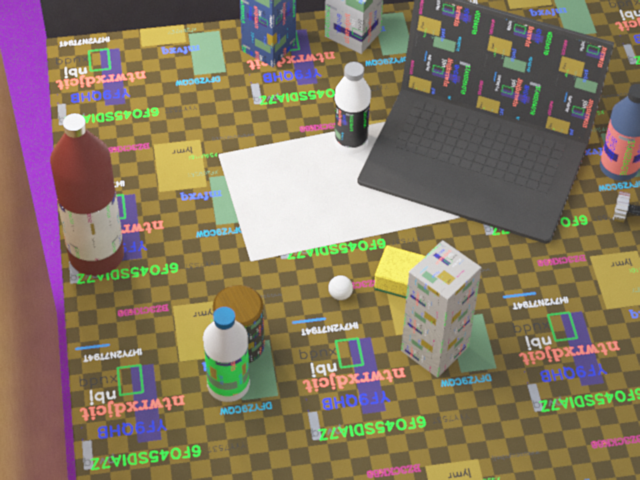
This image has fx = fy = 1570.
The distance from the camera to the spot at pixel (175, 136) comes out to 2.6 meters.
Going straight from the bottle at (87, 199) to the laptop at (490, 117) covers 0.7 meters.
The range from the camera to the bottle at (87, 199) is 2.3 meters.
